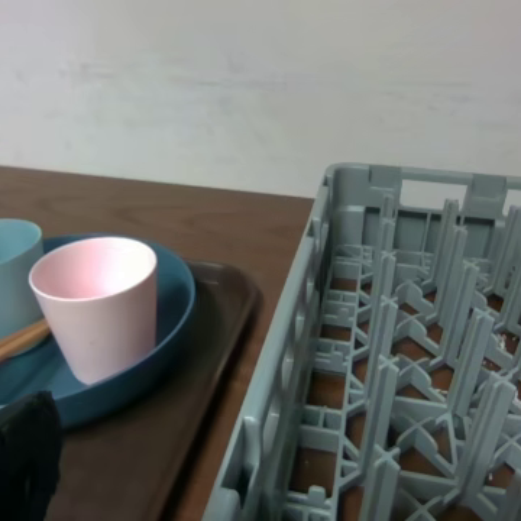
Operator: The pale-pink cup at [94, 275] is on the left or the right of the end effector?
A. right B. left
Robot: B
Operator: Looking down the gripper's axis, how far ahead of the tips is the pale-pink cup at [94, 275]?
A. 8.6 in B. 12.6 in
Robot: A
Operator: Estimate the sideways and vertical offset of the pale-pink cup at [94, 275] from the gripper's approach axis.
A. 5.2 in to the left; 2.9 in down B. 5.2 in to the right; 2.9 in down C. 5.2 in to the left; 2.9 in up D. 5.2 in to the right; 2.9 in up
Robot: A
